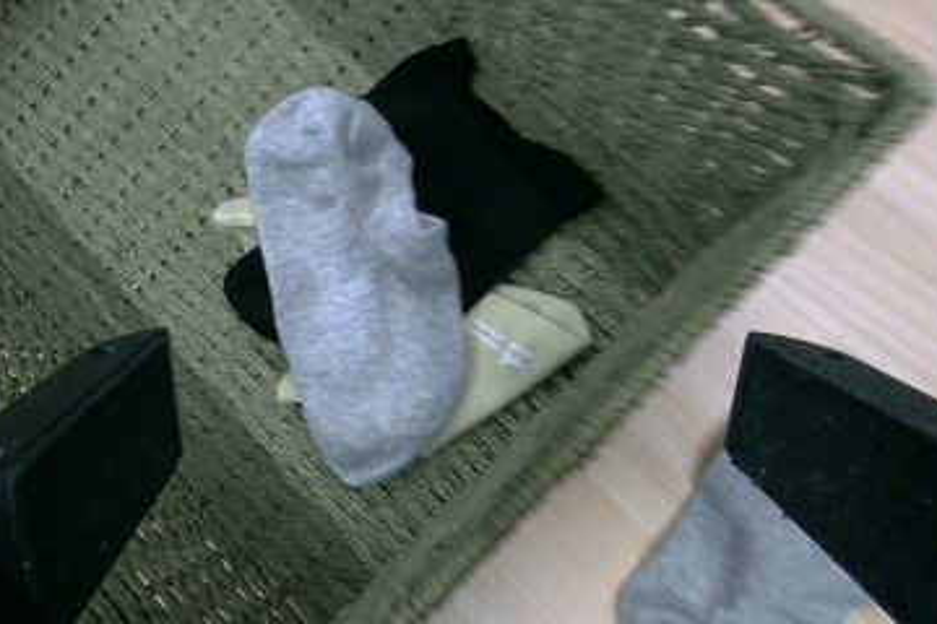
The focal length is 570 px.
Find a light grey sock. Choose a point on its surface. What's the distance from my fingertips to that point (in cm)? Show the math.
Where the fingertips would meet: at (444, 344), depth ~ 11.2 cm
Light grey sock: at (357, 253), depth ~ 21.3 cm
Forward = object depth - fingertip depth = 21.3 - 11.2 = 10.1 cm
Right of the fingertips ~ -2.5 cm
Down from the fingertips ~ -2.8 cm
Total distance = sqrt(forward**2 + right**2 + down**2) = sqrt(10.1**2 + (-2.5)**2 + (-2.8)**2) = 10.8 cm
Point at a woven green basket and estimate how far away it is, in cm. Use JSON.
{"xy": [42, 175], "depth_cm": 30.5}
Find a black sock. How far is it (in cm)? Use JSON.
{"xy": [506, 188], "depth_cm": 24.5}
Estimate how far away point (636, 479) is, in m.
0.241
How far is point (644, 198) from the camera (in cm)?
24.8
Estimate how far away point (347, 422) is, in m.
0.222
